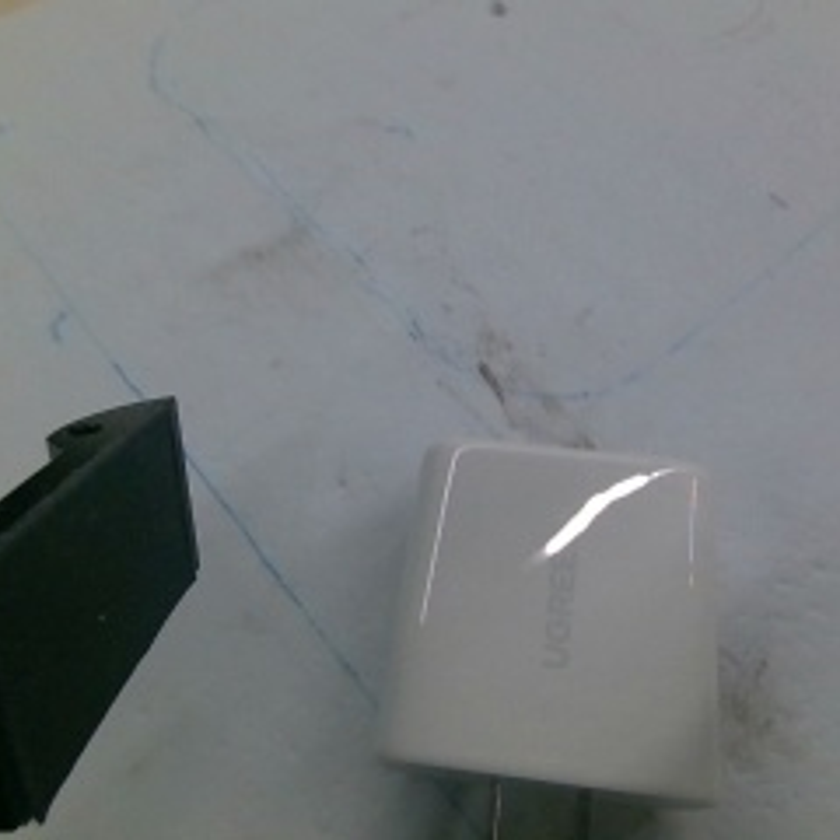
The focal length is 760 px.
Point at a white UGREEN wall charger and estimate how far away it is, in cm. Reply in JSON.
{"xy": [554, 638], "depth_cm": 10.6}
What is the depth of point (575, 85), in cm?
20.4
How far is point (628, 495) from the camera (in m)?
0.116
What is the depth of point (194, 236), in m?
0.179
